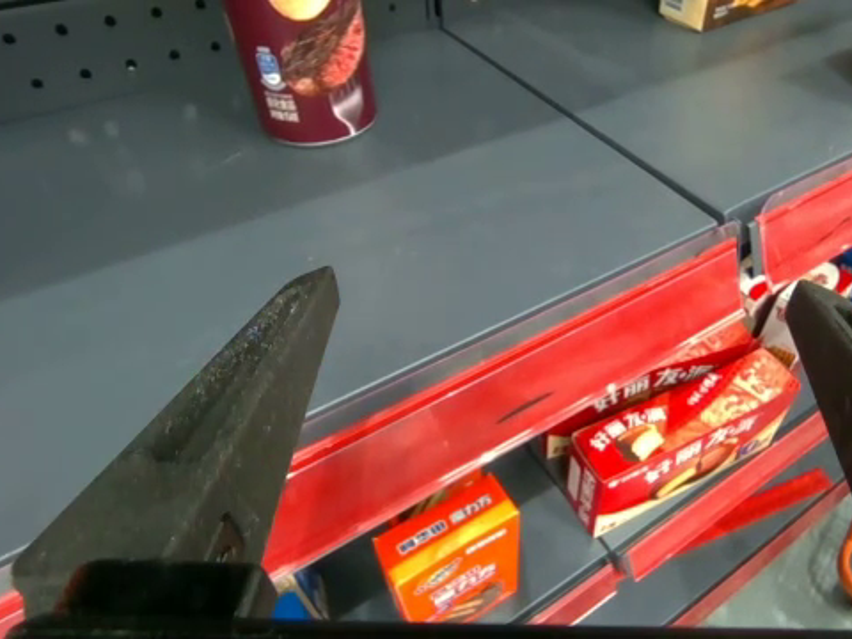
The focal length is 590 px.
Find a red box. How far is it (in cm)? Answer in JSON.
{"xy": [652, 451], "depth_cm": 53.1}
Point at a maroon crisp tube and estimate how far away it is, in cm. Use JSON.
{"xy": [300, 36], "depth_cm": 26.6}
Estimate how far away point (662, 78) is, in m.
0.371
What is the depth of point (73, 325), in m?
0.223
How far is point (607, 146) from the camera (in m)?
0.314
